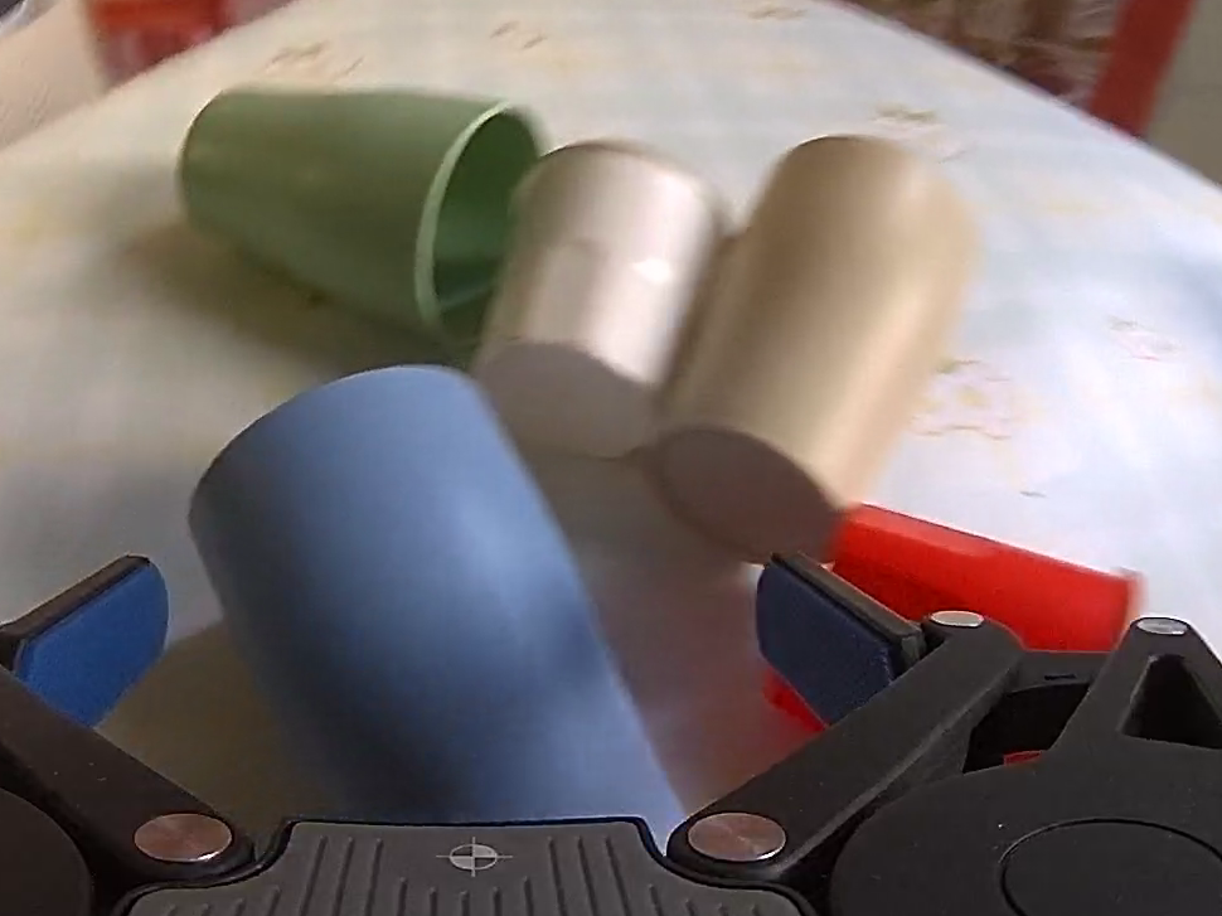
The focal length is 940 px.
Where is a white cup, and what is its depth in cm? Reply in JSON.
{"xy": [614, 231], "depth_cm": 23.9}
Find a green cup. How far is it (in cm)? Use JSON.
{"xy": [376, 197], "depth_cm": 25.0}
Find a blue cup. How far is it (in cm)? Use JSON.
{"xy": [411, 612], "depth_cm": 15.5}
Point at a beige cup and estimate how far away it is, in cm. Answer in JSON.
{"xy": [830, 310], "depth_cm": 21.7}
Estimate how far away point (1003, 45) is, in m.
0.855
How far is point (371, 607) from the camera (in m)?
0.156
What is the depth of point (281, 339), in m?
0.292
